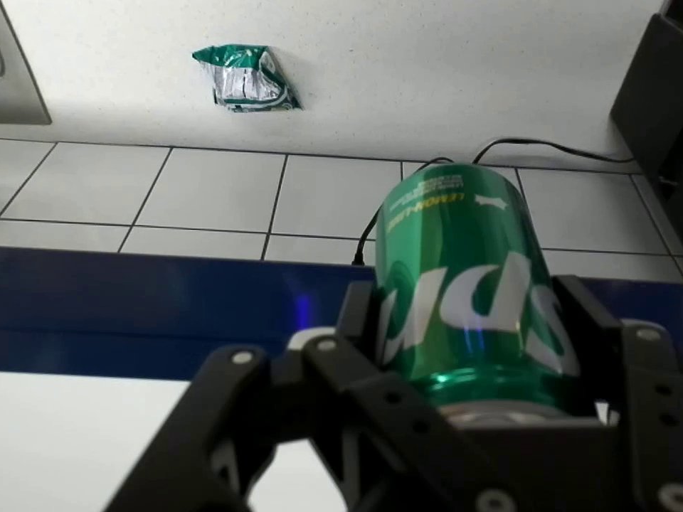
**Depth-wise, how much farther is point (416, 200) than the can located at (461, 284)?**
1.3in more distance.

**As seen in the photo, which lies farther from the camera: point (388, 234) or point (170, 296)?**
I'd go with point (170, 296).

**Point (306, 217) or point (215, 299), farther from camera?**
Point (306, 217) is further.

**Point (603, 165) — depth?**
Somewhere near 35.2in.

**I want to know how far point (266, 25) is from the camera.**
29.8in from the camera.

